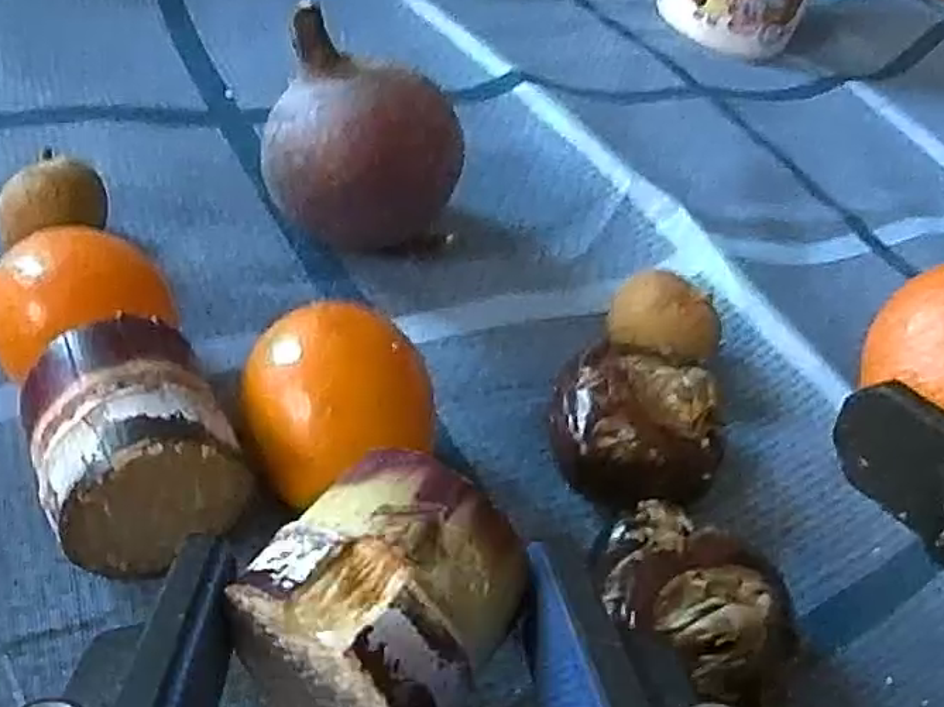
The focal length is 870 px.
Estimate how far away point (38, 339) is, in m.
0.146
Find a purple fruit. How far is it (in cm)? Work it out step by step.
Pixel: (359, 147)
Edges: (281, 97), (443, 207)
Size in pixels = √((443 - 281)² + (207 - 97)²) = 196 px
Physical size ≈ 4.6 cm
Depth = focal length · physical size / size in pixels = 870 · 4.6 / 196 = 20.4 cm
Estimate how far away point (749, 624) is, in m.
0.120
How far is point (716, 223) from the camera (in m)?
0.248
